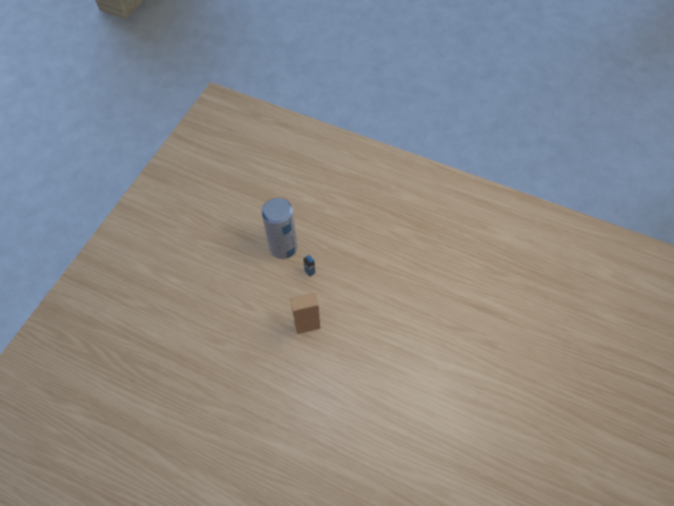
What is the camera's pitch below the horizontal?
approximately 61°
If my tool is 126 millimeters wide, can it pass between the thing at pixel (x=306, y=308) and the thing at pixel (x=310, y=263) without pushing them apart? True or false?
false
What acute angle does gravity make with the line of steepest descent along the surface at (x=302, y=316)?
approximately 0°
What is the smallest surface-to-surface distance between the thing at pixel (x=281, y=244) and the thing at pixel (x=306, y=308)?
approximately 126 millimeters
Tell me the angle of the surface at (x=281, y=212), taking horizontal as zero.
approximately 1°
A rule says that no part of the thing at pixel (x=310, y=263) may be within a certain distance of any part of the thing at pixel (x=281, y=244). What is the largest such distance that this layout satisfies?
approximately 38 millimeters
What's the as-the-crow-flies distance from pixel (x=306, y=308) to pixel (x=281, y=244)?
approximately 156 millimeters
